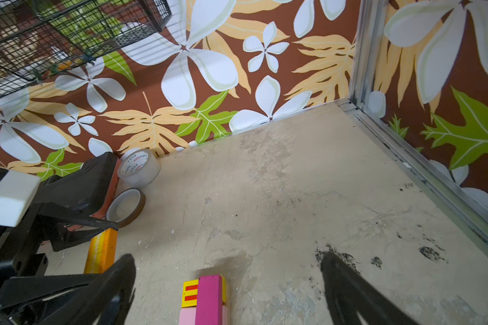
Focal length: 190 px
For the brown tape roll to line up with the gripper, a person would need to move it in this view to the right.
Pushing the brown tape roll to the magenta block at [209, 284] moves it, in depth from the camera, closer
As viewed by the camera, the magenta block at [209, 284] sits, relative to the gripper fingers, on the left.
